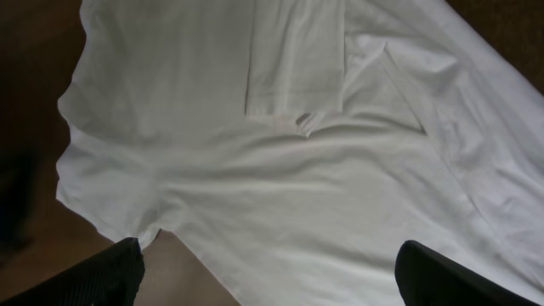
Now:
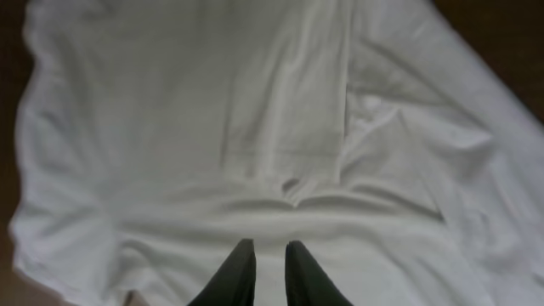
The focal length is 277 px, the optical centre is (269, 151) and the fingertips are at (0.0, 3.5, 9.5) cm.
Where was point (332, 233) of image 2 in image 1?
[338, 156]
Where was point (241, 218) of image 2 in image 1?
[262, 153]
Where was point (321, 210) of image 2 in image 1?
[328, 138]
